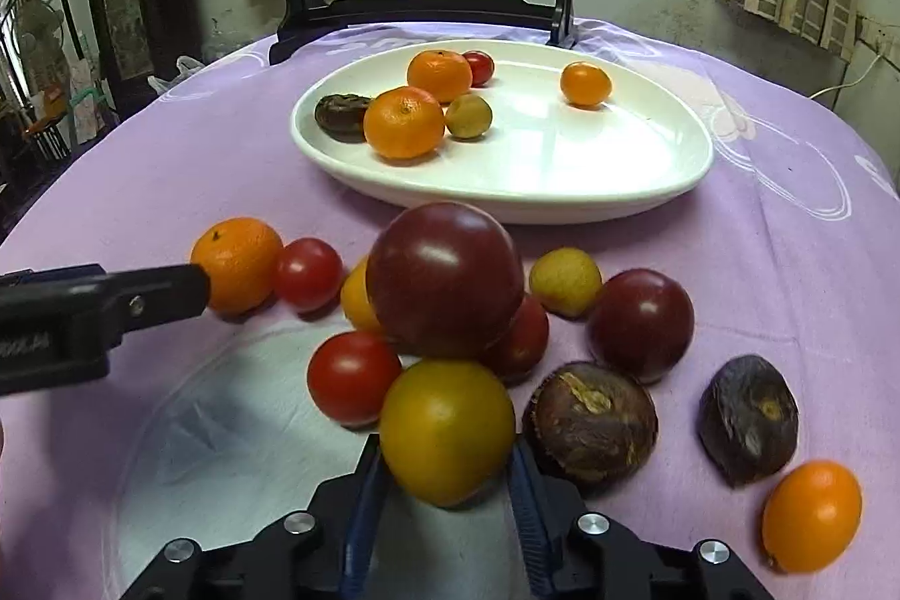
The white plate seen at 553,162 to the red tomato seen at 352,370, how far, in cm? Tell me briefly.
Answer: Around 16.6 centimetres, point to point.
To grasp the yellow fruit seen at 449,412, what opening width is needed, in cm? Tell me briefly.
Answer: Looks like 3.7 centimetres.
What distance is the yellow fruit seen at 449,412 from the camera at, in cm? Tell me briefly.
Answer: Estimated at 9.9 centimetres.
